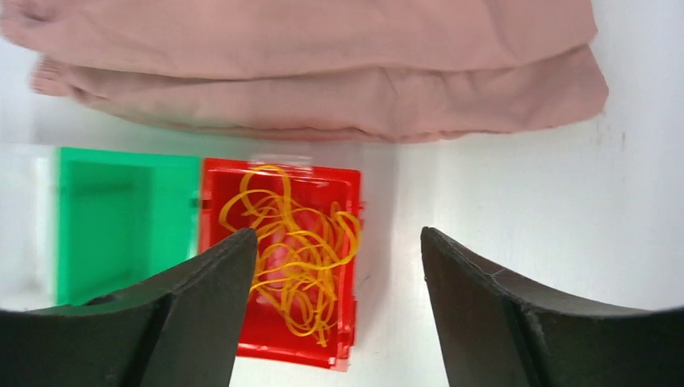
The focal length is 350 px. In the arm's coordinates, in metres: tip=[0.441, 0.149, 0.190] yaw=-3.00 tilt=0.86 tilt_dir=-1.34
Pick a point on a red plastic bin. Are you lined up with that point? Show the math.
Red plastic bin: pixel (338, 183)
Going straight down, the gripper lands at: (353, 213)
Gap right in the picture ≈ -0.012 m
Gap up in the picture ≈ 0.022 m
Picture right, in the arm's axes = (cos(yaw), sin(yaw)) = (cos(-3.00), sin(-3.00)) = (-0.990, -0.141)
Picture up, in the arm's axes = (-sin(yaw), cos(yaw)) = (0.141, -0.990)
Move = gap right * picture right + gap up * picture up = -0.012 * (-0.990, -0.141) + 0.022 * (0.141, -0.990) = (0.015, -0.020) m
Goal = tip + move = (0.441, 0.149) + (0.015, -0.020) = (0.456, 0.129) m
Distance to move = sqrt(0.015^2 + (-0.020)^2) = 0.025 m
Lined up (within 0.02 m)? 0.025 >= 0.02, so no
